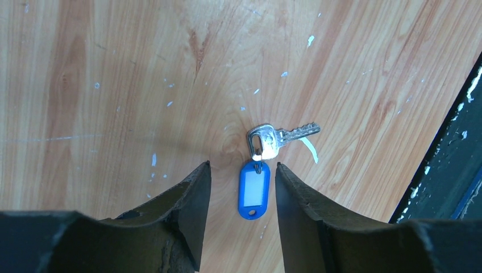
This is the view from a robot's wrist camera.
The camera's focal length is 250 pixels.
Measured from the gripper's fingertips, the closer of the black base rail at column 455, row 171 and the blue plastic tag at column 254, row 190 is the blue plastic tag.
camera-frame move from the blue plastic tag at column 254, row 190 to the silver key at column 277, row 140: 0.015 metres right, 0.037 metres up and 0.010 metres back
